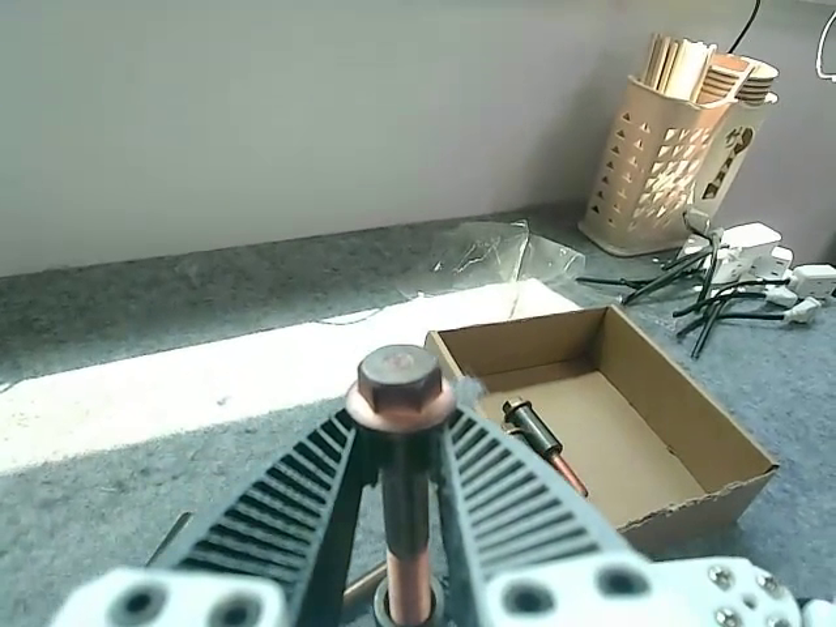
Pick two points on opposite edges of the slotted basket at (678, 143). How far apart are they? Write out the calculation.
Actual size ≈ 15.3 cm
Edges: (625, 255), (675, 100)
Size in pixels = √((675 − 625)² + (255 − 100)²) = 163 px
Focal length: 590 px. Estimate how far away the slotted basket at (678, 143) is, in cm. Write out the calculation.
Depth = focal length × actual size ÷ size in pixels = 590 × 15.3 ÷ 163 = 55.4 cm
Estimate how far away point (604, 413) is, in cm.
40.4
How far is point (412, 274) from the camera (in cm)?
51.4
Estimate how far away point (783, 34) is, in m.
0.661
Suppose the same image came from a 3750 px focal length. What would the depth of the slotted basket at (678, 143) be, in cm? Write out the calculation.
Depth = focal length × actual size ÷ size in pixels = 3750 × 15.3 ÷ 163 = 352.0 cm
